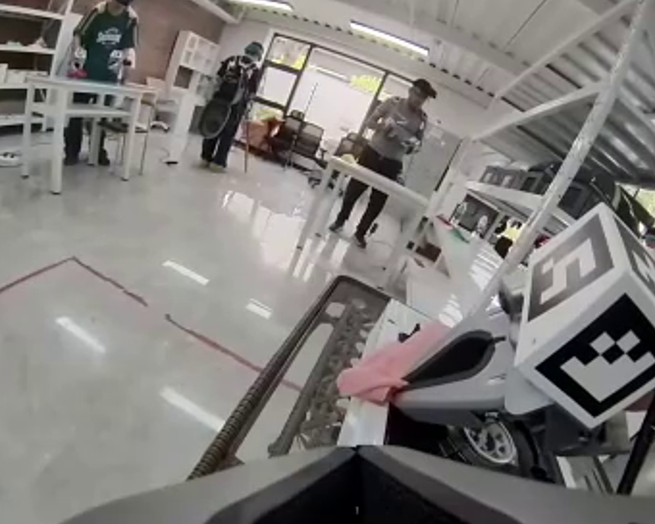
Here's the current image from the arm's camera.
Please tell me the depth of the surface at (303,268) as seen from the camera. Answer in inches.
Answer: The camera is 83.4 in from the surface at (303,268).
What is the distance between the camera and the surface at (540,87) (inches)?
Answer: The depth is 60.1 in.
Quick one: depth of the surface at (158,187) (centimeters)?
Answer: Depth: 245.2 cm.
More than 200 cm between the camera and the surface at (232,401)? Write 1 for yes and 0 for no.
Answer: 0
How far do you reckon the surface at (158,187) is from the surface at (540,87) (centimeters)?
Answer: About 307.7 cm, straight-line.
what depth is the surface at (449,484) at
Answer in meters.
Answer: 0.060 m.
